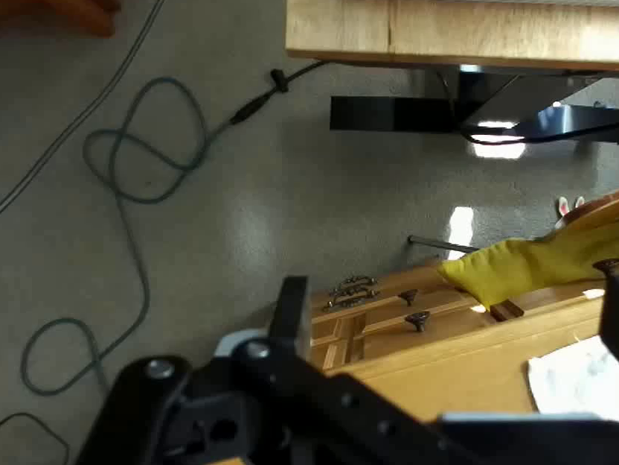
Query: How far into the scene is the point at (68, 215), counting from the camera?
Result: 1.41 meters
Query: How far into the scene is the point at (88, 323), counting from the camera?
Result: 1.42 meters
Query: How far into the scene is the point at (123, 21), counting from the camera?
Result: 1.37 meters
